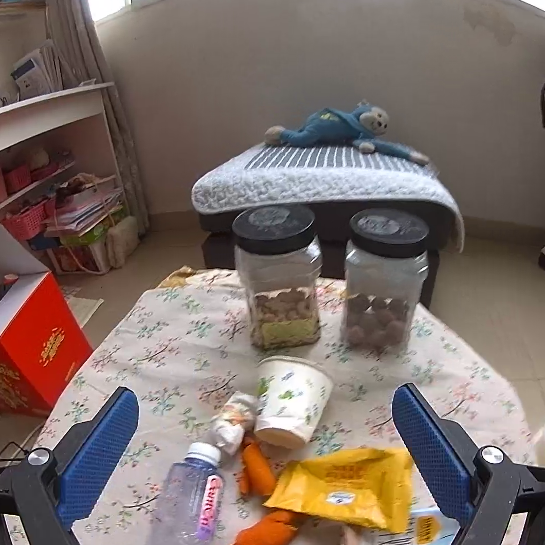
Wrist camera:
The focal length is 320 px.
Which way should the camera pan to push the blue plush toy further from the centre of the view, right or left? left
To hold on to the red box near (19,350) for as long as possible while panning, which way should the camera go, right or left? left
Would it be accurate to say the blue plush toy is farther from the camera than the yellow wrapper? yes
